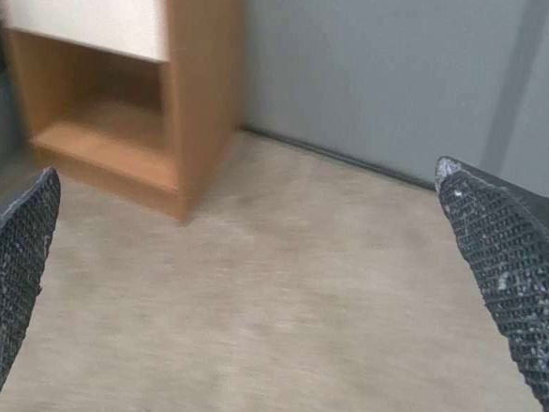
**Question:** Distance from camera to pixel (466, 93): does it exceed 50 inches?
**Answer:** Nope

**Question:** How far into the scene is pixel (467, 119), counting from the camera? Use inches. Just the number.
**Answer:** 33.0

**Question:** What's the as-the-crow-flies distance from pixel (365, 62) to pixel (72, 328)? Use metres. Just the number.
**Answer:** 0.616

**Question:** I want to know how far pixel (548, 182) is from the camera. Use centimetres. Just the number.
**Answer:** 84.6

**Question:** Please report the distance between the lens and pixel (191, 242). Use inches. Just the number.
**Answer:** 33.9

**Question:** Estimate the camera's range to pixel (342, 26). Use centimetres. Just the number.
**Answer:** 83.0

